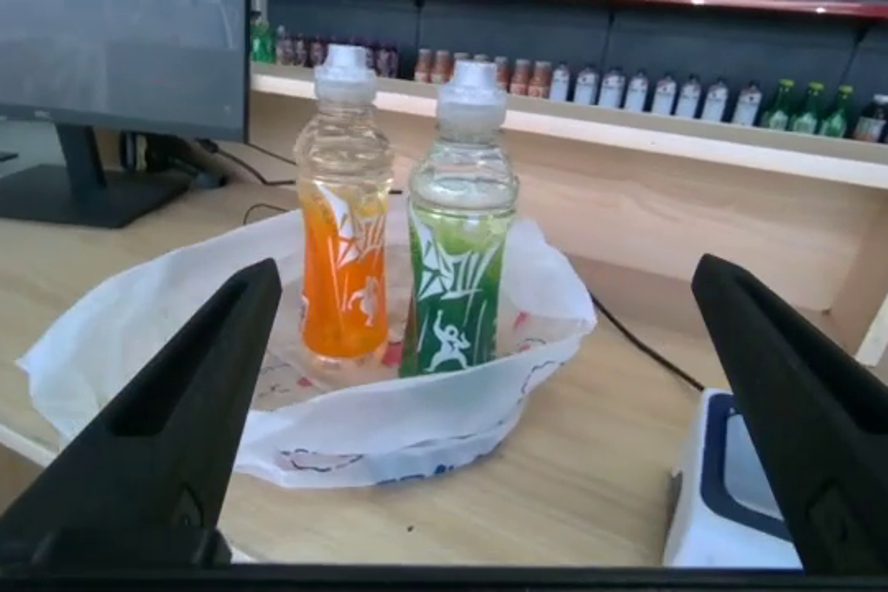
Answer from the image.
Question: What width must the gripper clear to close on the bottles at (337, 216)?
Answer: 5.7 cm

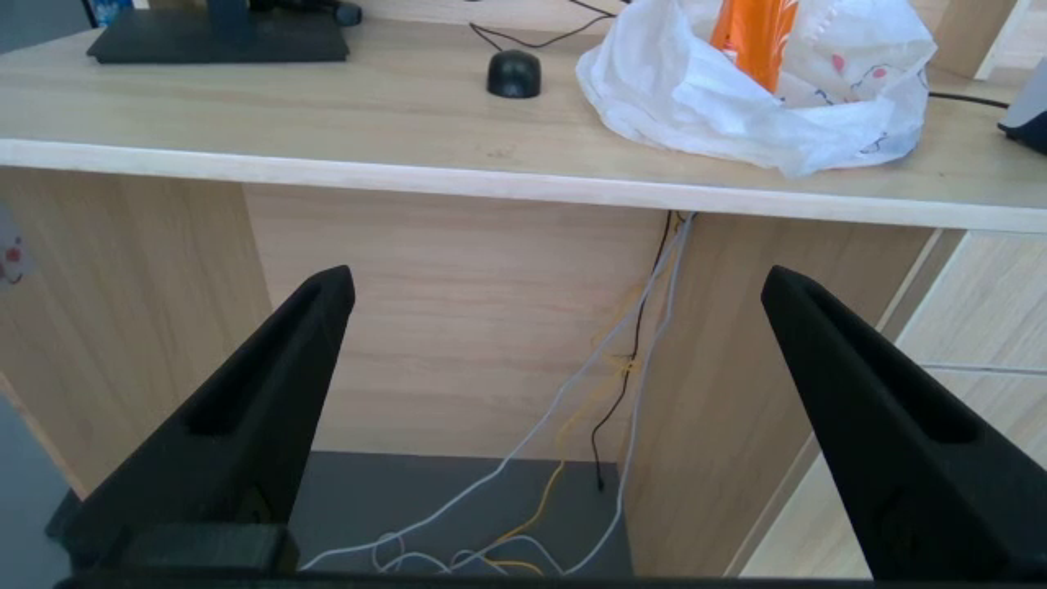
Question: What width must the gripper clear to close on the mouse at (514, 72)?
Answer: 4.9 cm

